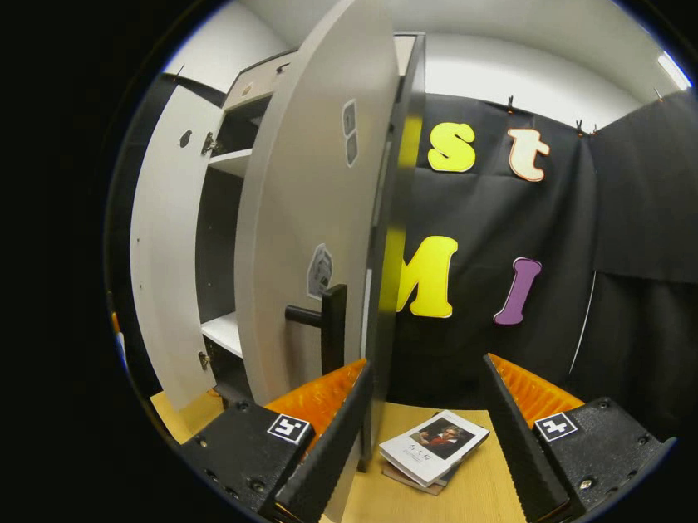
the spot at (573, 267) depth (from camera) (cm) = 69.7
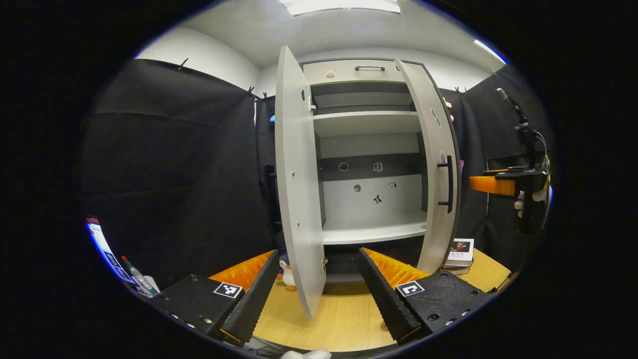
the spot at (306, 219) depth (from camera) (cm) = 31.4
